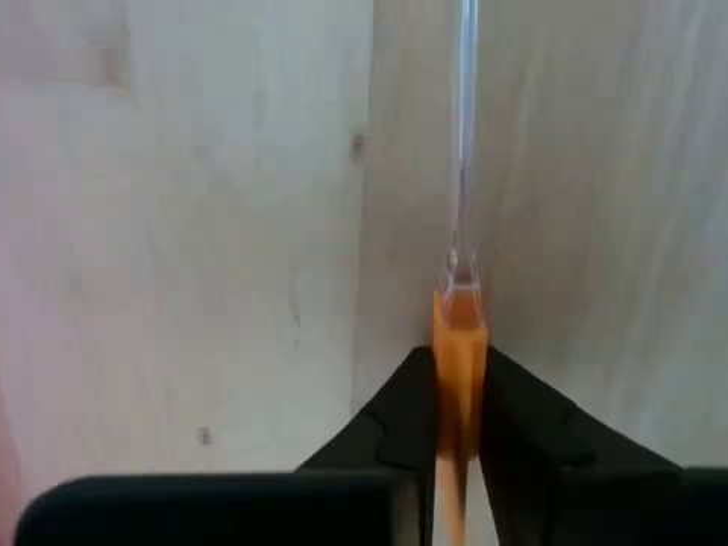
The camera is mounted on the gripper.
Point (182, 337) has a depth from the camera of 12.3 cm.
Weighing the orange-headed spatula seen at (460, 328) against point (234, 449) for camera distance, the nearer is the orange-headed spatula seen at (460, 328).
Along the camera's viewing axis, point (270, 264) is 11.2 cm out.
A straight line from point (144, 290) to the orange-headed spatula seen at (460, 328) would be 7.4 cm long.
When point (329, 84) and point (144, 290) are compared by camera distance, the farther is point (144, 290).
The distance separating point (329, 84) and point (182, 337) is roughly 7.0 cm.
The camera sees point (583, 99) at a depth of 8.9 cm.
